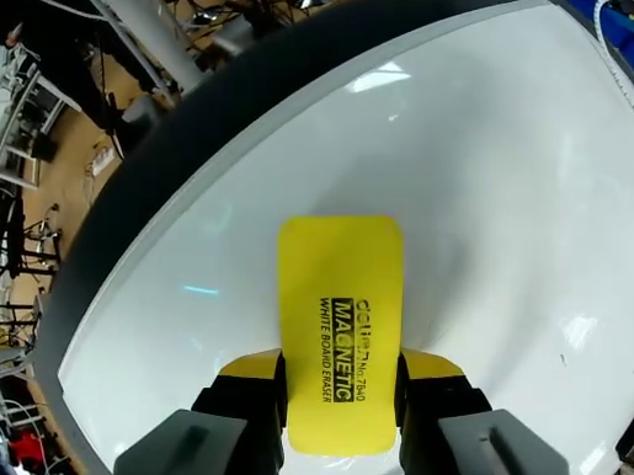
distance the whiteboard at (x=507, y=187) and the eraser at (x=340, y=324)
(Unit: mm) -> 120 mm
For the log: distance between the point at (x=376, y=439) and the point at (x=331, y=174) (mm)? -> 129 mm
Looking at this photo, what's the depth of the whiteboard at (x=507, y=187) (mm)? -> 117 mm
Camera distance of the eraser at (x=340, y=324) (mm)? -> 87 mm
